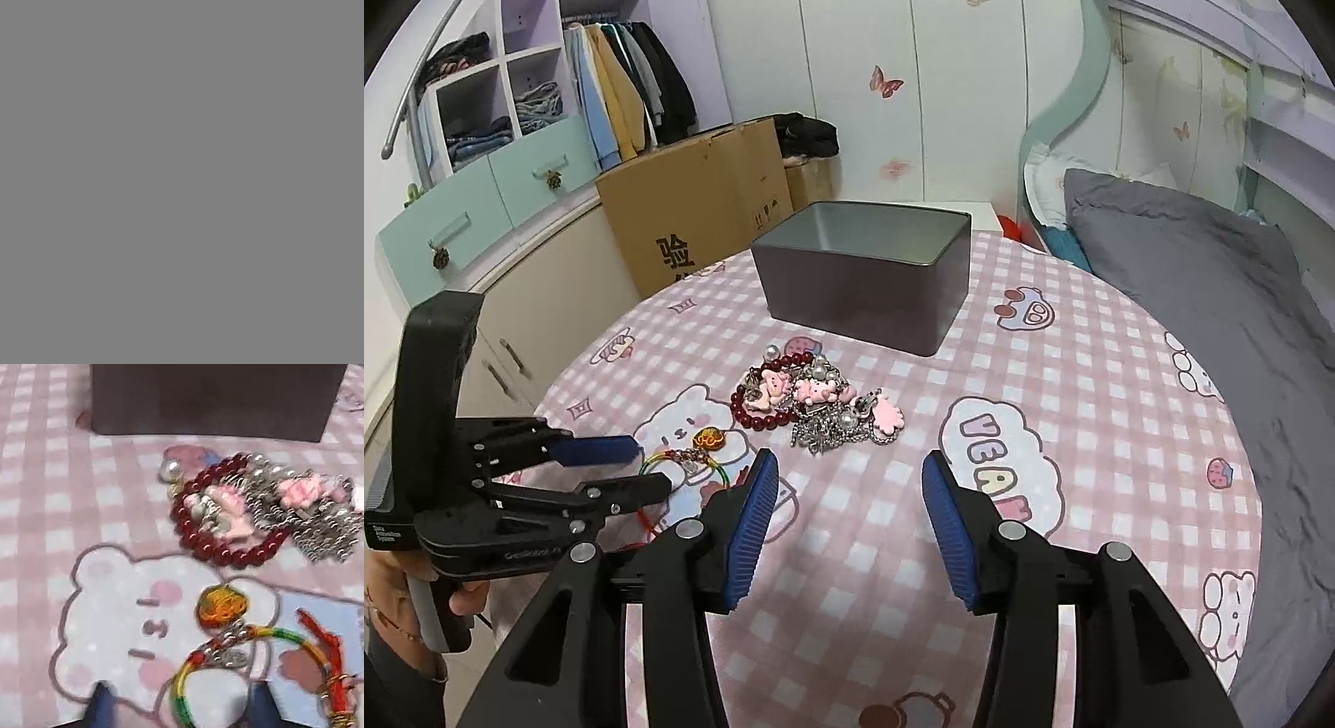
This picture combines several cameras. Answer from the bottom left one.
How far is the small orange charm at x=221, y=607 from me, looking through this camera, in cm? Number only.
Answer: 14.7
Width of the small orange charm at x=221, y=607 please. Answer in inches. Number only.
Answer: 0.8
